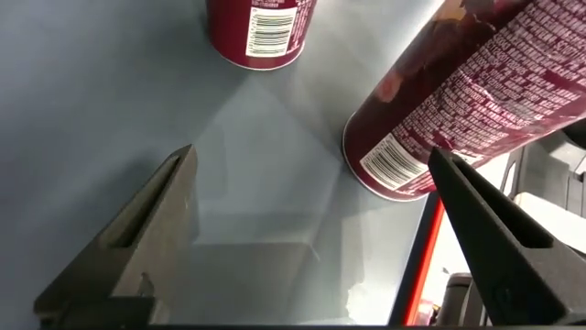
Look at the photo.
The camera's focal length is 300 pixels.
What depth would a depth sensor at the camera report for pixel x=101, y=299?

0.061 meters.

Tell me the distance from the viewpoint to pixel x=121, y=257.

0.070 meters.

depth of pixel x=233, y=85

0.180 meters.

